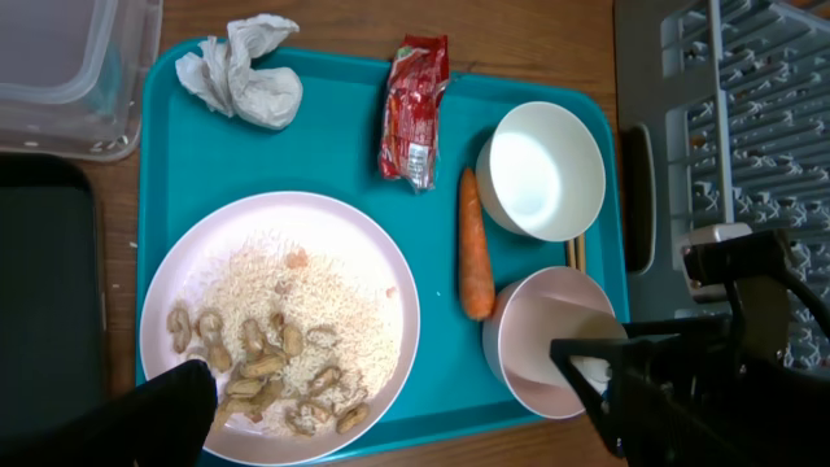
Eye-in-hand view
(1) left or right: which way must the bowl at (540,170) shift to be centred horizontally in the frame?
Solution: left
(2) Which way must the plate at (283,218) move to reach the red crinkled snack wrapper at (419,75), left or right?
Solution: right
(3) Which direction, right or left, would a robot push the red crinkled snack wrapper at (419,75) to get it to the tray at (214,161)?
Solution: left
